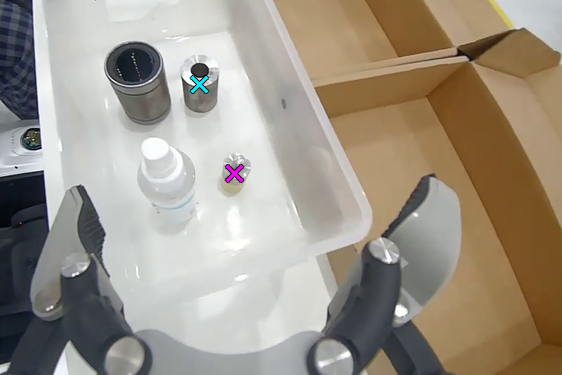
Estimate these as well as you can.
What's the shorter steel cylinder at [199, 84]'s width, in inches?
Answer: 1.4 inches, roughly.
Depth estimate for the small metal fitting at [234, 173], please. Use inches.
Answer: It's roughly 9.9 inches from the lens.
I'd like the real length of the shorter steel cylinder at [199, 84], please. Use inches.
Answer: Looks like 2.4 inches.
